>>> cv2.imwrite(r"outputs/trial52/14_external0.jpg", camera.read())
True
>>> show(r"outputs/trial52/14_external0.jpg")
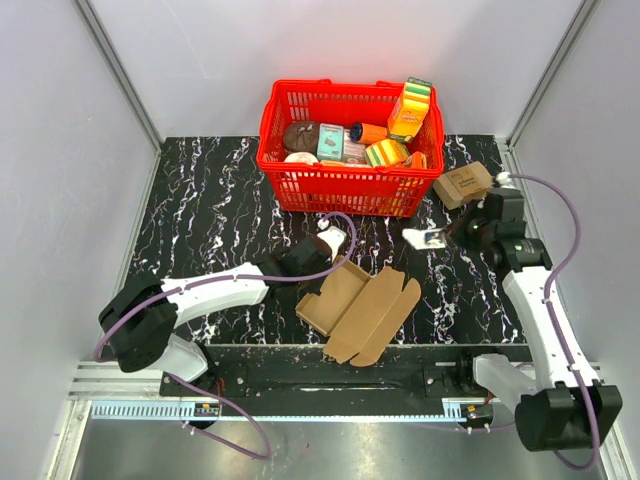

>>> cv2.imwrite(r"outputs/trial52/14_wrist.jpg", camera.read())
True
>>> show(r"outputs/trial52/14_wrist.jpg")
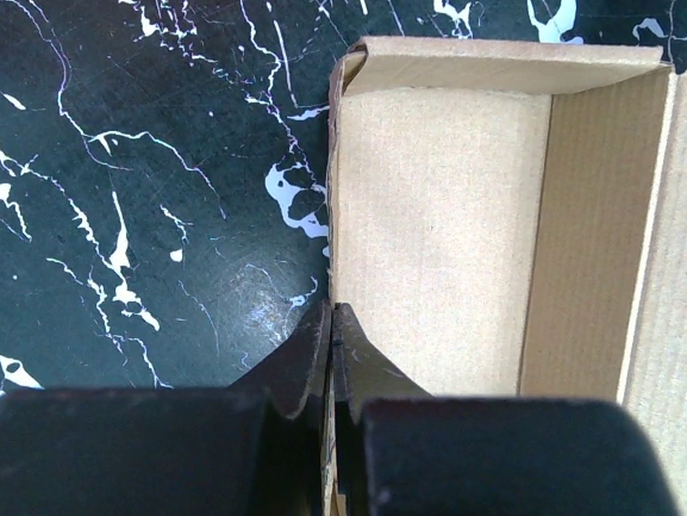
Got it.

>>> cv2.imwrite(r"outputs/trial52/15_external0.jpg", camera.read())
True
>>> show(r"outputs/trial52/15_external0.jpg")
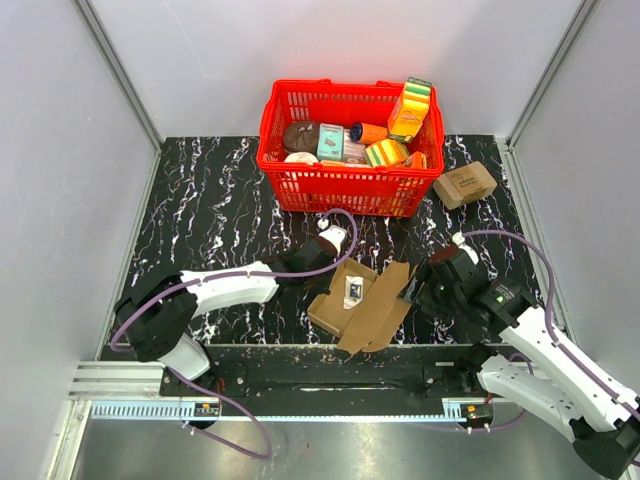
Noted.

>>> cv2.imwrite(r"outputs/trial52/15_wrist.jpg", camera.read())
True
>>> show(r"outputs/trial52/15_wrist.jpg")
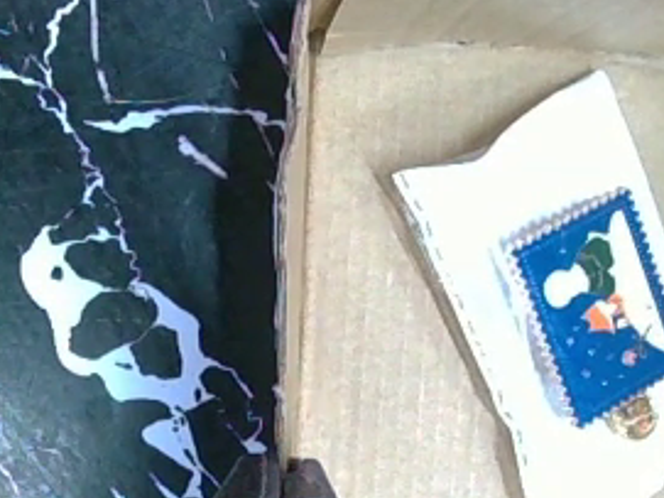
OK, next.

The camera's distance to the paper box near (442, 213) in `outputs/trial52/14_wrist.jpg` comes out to 19.6 cm.
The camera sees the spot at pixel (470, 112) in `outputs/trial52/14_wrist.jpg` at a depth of 18.6 cm.
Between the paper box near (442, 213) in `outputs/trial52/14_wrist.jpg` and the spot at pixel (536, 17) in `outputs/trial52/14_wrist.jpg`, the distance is 9.0 cm.
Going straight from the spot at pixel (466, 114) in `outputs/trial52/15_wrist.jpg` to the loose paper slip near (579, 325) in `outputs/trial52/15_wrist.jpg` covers 4.5 cm.
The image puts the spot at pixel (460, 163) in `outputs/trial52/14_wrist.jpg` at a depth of 19.2 cm.
